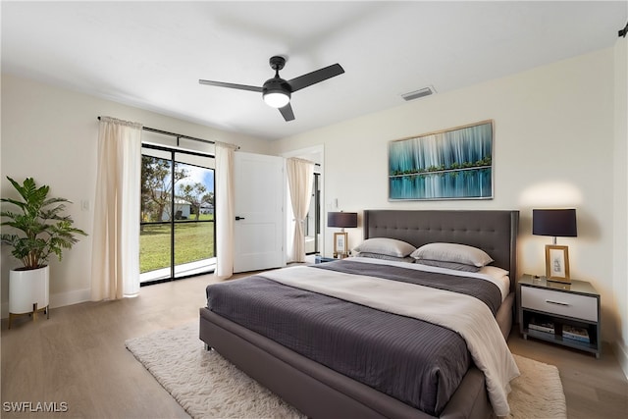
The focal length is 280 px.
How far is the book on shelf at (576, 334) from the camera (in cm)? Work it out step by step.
Edge pixels: (562, 330), (589, 336)
Physical size ≈ 23.5 cm
Size in pixels = sqrt((589 - 562)^2 + (336 - 330)^2) = 28 px
Depth = focal length * physical size / size in pixels = 280 * 23.5 / 28 = 235.0 cm
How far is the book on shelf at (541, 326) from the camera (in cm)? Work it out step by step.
Edge pixels: (528, 324), (554, 329)
Physical size ≈ 24.0 cm
Size in pixels = sqrt((554 - 528)^2 + (329 - 324)^2) = 26 px
Depth = focal length * physical size / size in pixels = 280 * 24.0 / 26 = 258.5 cm
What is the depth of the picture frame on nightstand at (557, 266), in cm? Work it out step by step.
Edge pixels: (557, 245), (558, 282)
Physical size ≈ 34.5 cm
Size in pixels = sqrt((558 - 557)^2 + (282 - 245)^2) = 37 px
Depth = focal length * physical size / size in pixels = 280 * 34.5 / 37 = 261.1 cm
